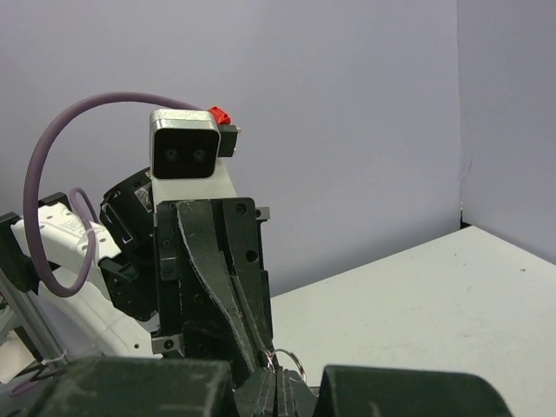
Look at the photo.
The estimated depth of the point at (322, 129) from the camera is 72.4 cm.
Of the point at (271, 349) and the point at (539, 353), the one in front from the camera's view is the point at (271, 349).
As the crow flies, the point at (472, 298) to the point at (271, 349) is 63.6 cm.
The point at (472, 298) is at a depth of 65.3 cm.
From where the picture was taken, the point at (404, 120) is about 77.2 cm away.
